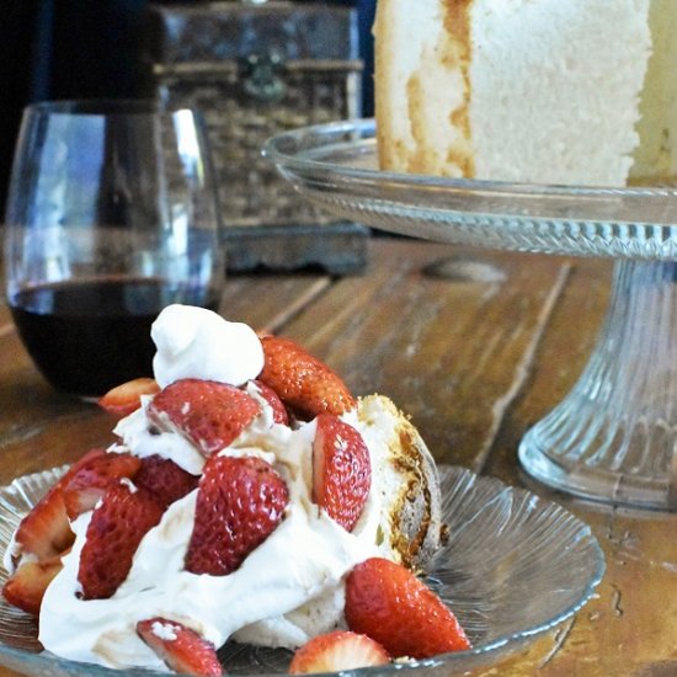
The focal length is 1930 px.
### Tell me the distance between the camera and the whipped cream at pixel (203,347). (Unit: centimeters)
59.9 cm

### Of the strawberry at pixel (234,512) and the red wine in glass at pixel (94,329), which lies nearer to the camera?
The strawberry

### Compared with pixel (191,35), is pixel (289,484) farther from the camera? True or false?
False

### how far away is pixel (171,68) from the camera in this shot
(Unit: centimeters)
114.3 cm

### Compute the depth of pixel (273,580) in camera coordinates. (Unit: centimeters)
56.1 cm

